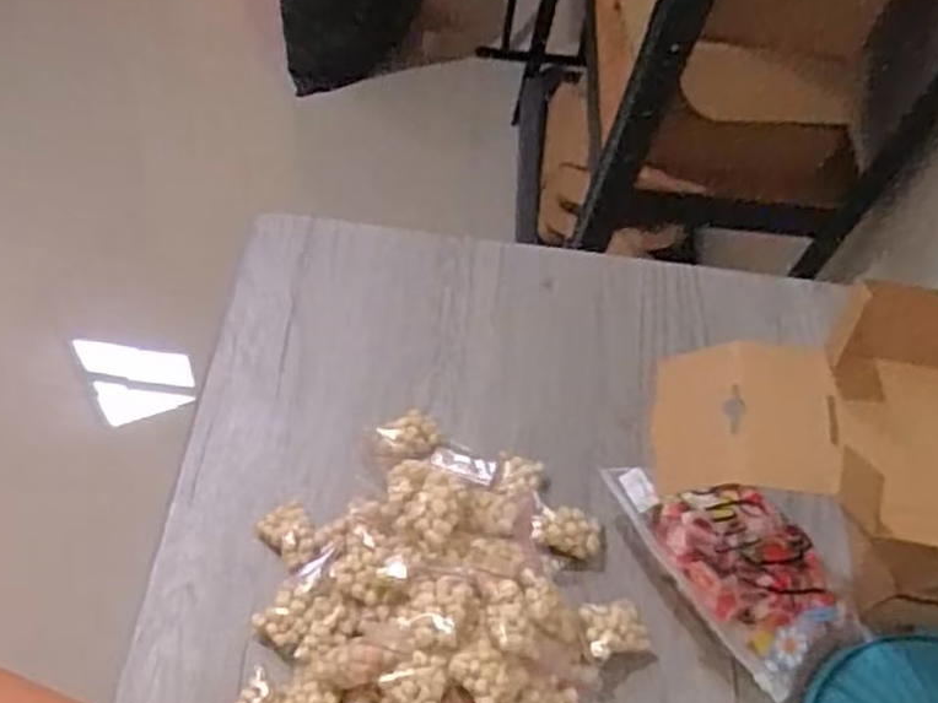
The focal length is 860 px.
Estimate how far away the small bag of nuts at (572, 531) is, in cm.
66.6
